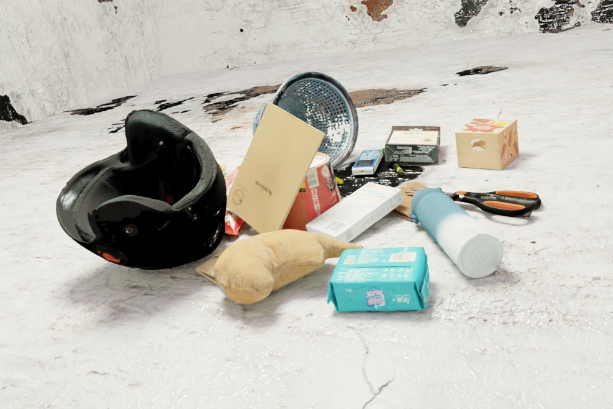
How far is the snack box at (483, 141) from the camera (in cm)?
114.8
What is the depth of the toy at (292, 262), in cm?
83.6
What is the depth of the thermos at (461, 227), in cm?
84.6
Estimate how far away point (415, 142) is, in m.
1.226
